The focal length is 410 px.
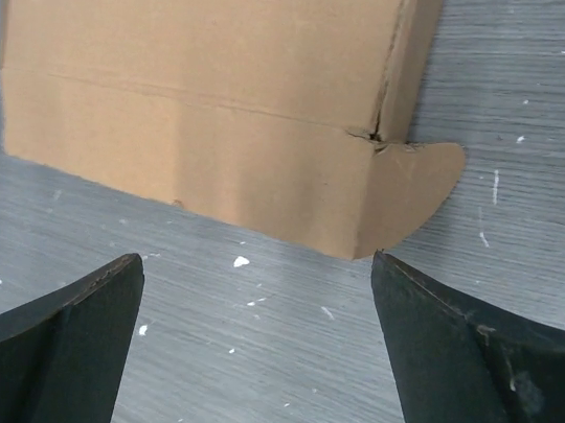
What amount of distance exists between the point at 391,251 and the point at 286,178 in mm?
79

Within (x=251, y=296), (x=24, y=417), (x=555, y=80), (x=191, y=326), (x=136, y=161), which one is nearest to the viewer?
(x=24, y=417)

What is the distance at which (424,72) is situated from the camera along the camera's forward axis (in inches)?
8.57

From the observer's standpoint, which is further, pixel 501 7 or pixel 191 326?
pixel 191 326

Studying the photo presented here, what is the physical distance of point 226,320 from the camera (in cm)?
27.9

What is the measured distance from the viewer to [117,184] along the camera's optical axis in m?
0.244

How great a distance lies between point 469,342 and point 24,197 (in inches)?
15.44

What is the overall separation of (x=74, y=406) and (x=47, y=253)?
30.5 centimetres

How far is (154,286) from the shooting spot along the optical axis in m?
0.304

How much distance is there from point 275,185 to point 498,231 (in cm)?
11.4

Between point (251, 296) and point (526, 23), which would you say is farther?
point (251, 296)

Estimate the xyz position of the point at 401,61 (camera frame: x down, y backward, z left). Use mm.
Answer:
(-62, -170, -48)

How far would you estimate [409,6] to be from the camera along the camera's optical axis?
16.4 cm

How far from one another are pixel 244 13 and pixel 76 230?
9.35 inches

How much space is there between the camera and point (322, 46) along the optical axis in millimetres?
177

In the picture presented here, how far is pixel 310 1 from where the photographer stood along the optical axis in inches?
7.01

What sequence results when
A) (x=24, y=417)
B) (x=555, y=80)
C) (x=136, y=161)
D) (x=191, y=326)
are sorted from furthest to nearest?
(x=191, y=326)
(x=136, y=161)
(x=555, y=80)
(x=24, y=417)

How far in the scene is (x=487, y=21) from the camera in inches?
8.07

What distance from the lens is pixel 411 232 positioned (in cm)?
21.7

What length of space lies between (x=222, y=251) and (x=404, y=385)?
6.97 inches

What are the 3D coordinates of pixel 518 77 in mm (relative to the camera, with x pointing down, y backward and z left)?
(-64, -201, -113)

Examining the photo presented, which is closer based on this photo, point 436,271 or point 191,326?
point 436,271

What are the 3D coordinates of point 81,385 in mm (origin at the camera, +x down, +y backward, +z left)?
(43, -97, 49)
